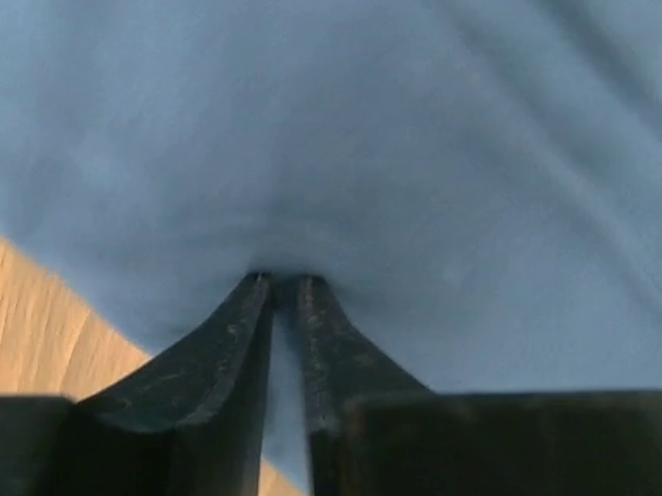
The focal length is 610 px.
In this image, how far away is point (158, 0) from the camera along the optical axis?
130mm

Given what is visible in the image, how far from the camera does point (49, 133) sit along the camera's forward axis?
14.5 cm

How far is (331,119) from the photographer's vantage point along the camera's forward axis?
0.14m

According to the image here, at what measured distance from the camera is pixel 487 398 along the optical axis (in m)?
0.04

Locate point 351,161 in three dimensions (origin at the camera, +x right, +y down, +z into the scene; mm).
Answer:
(5, -20, 139)

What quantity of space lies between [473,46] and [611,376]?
0.09 meters

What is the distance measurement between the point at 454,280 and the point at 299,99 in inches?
2.21

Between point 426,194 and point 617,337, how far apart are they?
5.8cm

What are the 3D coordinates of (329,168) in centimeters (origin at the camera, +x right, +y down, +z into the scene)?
(0.0, -1.8, 14.0)

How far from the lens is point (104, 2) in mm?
131

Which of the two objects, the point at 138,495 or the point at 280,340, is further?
the point at 280,340

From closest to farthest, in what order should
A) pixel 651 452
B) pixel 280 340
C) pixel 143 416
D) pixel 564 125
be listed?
pixel 651 452 < pixel 143 416 < pixel 564 125 < pixel 280 340

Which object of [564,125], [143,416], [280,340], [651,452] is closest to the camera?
[651,452]

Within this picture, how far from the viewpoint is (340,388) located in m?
0.08

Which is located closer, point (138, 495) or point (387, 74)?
point (138, 495)

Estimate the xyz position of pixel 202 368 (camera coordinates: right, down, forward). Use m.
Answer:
(-0.018, 0.017, 0.088)

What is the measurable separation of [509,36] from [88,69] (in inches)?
3.67

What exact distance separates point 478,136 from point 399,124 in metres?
0.02

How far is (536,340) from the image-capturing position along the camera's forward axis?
5.97 inches

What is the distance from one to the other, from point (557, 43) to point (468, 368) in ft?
0.26

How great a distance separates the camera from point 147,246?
15.3 cm

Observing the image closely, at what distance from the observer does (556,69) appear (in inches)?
4.95

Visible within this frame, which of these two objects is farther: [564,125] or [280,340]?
[280,340]
